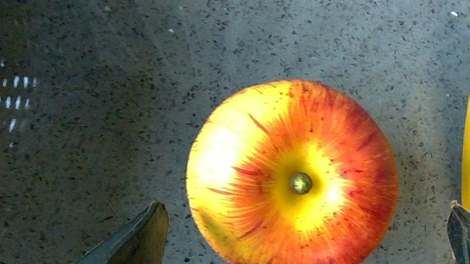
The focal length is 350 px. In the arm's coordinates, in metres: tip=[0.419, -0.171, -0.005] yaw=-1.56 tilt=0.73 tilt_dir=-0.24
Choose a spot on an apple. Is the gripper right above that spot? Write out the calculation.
Apple: at (291, 181)
Spot straight below the gripper: (301, 214)
Offset right in the picture: about -0.003 m
Offset up in the picture: about 0.010 m
Picture right, in the arm's axes = (cos(yaw), sin(yaw)) = (cos(-1.56), sin(-1.56)) = (0.011, -1.000)
Picture up, in the arm's axes = (-sin(yaw), cos(yaw)) = (1.000, 0.011)
Move = offset right * picture right + offset up * picture up = -0.003 * (0.011, -1.000) + 0.010 * (1.000, 0.011) = (0.010, 0.003) m
New position = tip + move = (0.419, -0.171) + (0.010, 0.003) = (0.429, -0.168) m
Length of the move = sqrt(0.010^2 + 0.003^2) = 0.010 m
Lined up (within 0.02 m)? 0.010 < 0.02, so yes
